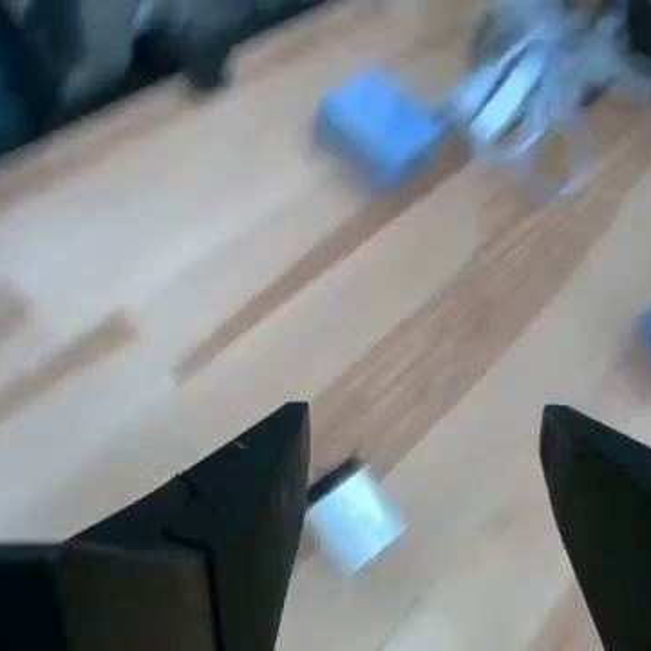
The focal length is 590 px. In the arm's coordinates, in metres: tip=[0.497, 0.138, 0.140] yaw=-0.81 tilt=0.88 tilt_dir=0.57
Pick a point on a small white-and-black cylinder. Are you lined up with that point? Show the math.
Small white-and-black cylinder: at (355, 518)
Where the gripper would land if lowered straight down: (324, 535)
Error right in the image ~ 0.010 m
Error up in the image ~ 0.007 m
Image right, in the arm's axes = (cos(yaw), sin(yaw)) = (cos(-0.81), sin(-0.81)) = (0.689, -0.724)
Image up, in the arm's axes = (-sin(yaw), cos(yaw)) = (0.724, 0.689)
Move = error right * image right + error up * image up = 0.010 * (0.689, -0.724) + 0.007 * (0.724, 0.689) = (0.012, -0.002) m
New position = tip + move = (0.497, 0.138) + (0.012, -0.002) = (0.509, 0.136) m
Distance to move = sqrt(0.012**2 + (-0.002)**2) = 0.012 m
Lined up (within 0.02 m)? 0.012 < 0.02, so yes
